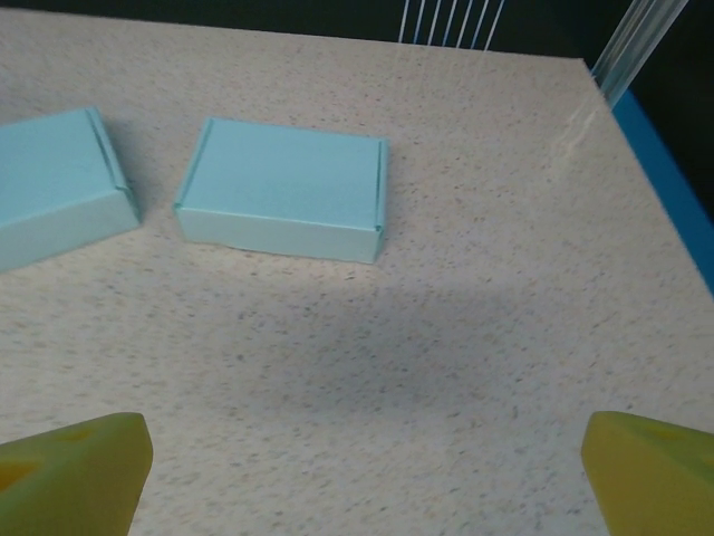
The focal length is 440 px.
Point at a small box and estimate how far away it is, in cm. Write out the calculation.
Position in the image: (286, 190)
Edges: (185, 178), (385, 202)
Span in the image = sqrt((385 - 185)^2 + (202 - 178)^2) = 201 px
Actual span: about 15.1 cm
Depth = focal length * actual span / span in the image = 440 * 15.1 / 201 = 33.1 cm
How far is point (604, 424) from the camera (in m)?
0.086
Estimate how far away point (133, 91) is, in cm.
43.5
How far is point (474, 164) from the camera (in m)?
0.430
